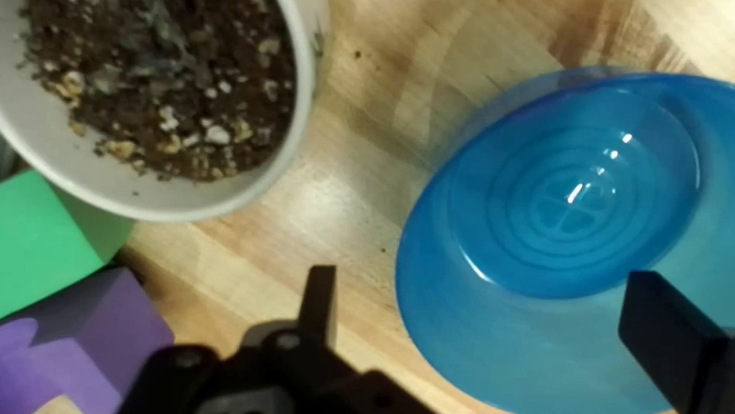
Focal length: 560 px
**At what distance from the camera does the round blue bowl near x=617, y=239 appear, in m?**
Roughly 0.199 m.

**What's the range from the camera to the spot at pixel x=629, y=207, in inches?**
7.6 in or so.

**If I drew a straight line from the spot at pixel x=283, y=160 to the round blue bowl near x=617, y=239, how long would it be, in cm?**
Roughly 12.8 cm in a straight line.

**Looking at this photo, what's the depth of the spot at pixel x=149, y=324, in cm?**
The spot at pixel x=149, y=324 sits about 21.1 cm away.

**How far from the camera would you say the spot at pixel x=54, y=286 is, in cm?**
18.3 cm or so.

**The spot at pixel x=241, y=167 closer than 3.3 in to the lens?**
no

